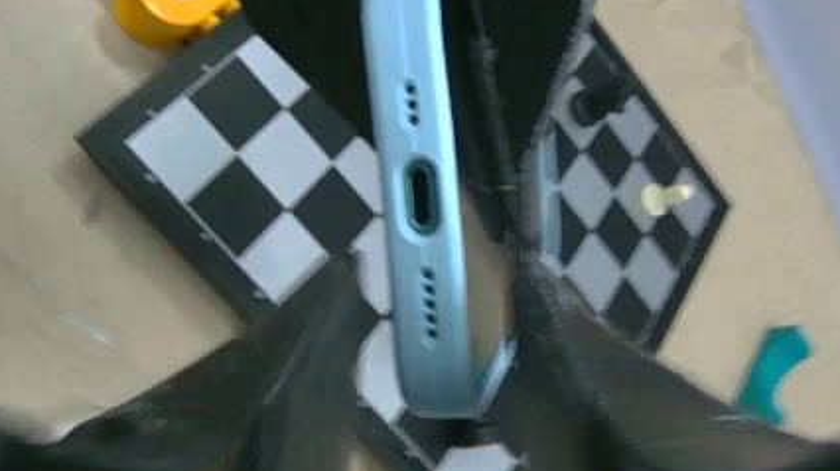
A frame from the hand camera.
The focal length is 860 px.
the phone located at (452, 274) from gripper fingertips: 2.2 cm
